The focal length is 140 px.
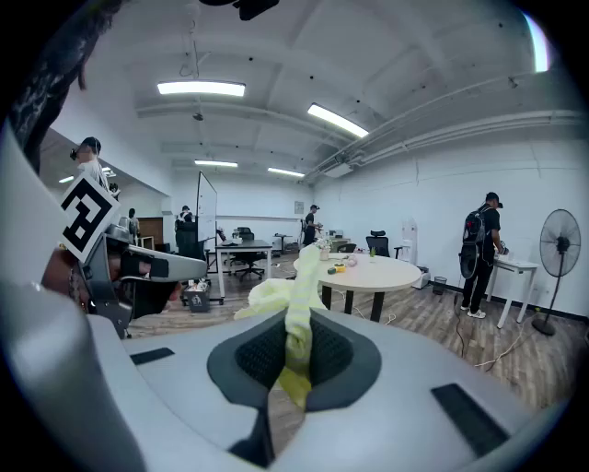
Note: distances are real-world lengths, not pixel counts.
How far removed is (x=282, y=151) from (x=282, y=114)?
67.68 inches

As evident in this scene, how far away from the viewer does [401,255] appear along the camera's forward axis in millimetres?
2641

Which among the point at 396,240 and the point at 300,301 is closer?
the point at 300,301

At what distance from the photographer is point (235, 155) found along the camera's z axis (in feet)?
13.142

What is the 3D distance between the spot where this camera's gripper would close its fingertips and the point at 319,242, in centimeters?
114.8

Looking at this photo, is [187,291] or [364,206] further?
[364,206]

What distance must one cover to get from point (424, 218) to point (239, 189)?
19.193 feet

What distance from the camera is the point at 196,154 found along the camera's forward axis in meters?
3.565

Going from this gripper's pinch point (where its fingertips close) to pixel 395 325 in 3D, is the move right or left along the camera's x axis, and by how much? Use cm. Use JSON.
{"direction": "right", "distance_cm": 113.8}

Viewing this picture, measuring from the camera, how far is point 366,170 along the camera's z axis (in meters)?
3.756

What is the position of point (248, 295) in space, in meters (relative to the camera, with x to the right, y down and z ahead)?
(-0.812, 0.942, 2.137)

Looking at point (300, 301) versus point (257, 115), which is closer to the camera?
point (300, 301)

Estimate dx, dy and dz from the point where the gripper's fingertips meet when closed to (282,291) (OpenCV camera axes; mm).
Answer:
(-7, -5, 14)

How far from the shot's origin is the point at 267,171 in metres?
5.171

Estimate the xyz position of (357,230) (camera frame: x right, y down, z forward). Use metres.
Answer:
(1.893, -0.237, 4.153)

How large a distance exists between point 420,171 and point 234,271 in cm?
485.7

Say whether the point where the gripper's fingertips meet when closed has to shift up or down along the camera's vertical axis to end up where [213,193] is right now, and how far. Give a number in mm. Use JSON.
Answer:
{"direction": "up", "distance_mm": 952}

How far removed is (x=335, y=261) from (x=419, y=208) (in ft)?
9.222

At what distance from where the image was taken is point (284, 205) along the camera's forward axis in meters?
5.870

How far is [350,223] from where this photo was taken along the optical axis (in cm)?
444.6

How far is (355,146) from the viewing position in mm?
3321

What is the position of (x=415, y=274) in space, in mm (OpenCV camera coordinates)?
(812, 245, 769)

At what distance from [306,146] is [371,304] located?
4.449 meters

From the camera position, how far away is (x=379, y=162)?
10.893 feet

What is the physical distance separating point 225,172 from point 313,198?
397.2 centimetres

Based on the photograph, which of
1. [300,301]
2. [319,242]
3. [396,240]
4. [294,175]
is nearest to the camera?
[300,301]

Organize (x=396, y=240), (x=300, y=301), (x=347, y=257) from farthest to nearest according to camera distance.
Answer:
(x=396, y=240) > (x=347, y=257) > (x=300, y=301)
